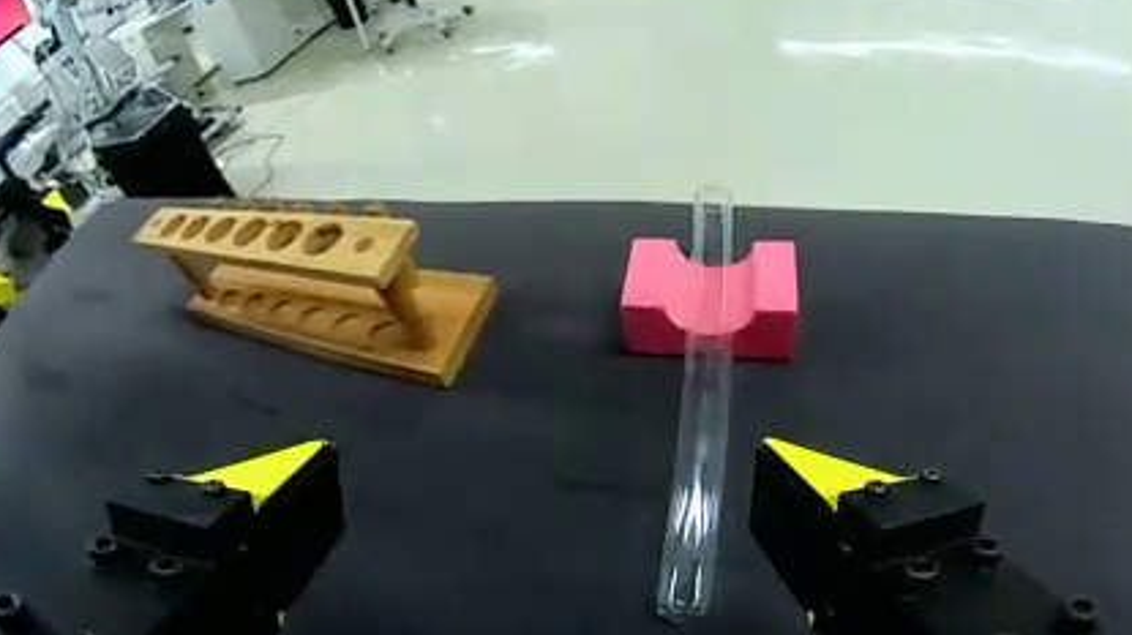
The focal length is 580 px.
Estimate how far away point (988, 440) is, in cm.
19.3
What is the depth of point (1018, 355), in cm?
21.6
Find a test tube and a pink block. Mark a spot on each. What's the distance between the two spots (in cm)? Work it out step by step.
Test tube: pixel (702, 423), depth: about 23.4 cm
Pink block: pixel (661, 287), depth: about 25.6 cm
Gap in the image plane: about 6.0 cm
Depth gap = 25.6 - 23.4 = 2.2 cm
Total distance = sqrt(gap in the image plane^2 + depth gap^2) = sqrt(6.0^2 + 2.2^2) = 6.4 cm
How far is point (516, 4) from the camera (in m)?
3.094
